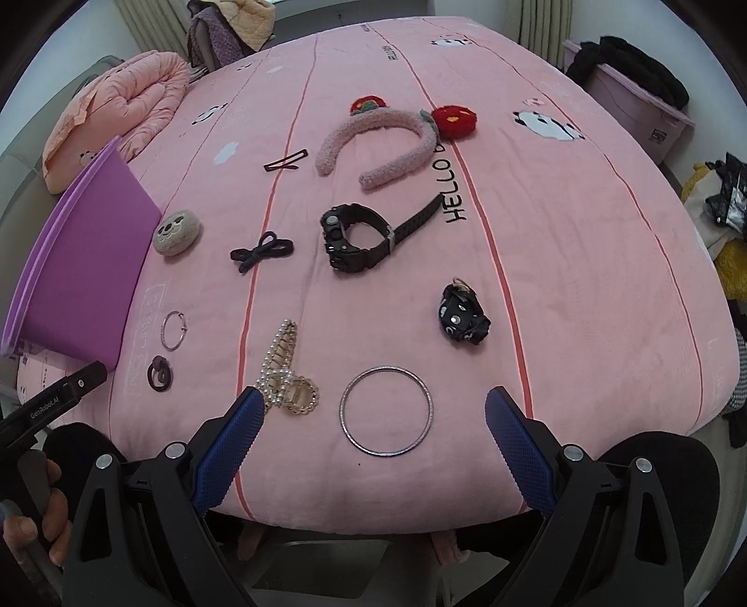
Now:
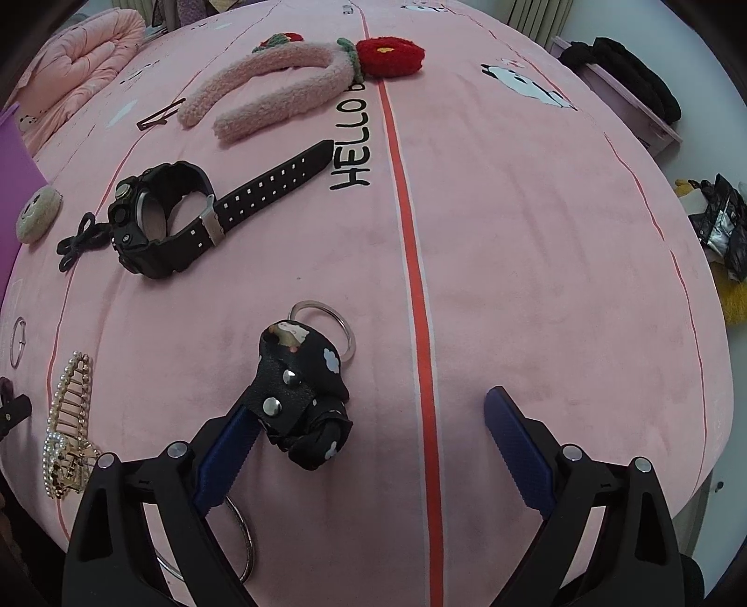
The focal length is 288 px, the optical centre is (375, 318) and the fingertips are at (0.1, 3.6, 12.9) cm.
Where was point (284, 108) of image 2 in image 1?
[403, 169]
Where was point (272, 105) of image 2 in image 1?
[397, 167]
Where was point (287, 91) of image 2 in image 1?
[405, 158]
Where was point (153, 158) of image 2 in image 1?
[304, 196]
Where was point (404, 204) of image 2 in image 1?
[487, 229]
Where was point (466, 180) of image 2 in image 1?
[517, 213]
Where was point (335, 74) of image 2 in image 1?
[429, 143]
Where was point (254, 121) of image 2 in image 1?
[386, 177]
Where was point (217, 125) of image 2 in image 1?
[363, 179]
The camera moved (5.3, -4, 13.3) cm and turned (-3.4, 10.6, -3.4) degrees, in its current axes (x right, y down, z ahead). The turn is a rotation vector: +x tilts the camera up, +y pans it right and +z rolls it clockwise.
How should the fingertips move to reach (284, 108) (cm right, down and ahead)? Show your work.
Same point in image 1: (403, 169)
Lens distortion: too large to triangulate
Depth by eye ~ 15.4 cm
Right of the camera ~ -6.4 cm
Down from the camera ~ -14.7 cm
Offset = (right, down, depth) - fingertips = (-6.4, -14.7, 15.4) - (0.1, 3.6, 12.9) = (-6.5, -18.3, 2.5) cm
Is that point where the fingertips would close? no
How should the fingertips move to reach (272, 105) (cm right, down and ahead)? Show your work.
Same point in image 1: (397, 167)
Lens distortion: too large to triangulate
Depth by eye ~ 14.8 cm
Right of the camera ~ -7.1 cm
Down from the camera ~ -14.7 cm
Offset = (right, down, depth) - fingertips = (-7.1, -14.7, 14.8) - (0.1, 3.6, 12.9) = (-7.2, -18.3, 1.9) cm
Is that point where the fingertips would close? no
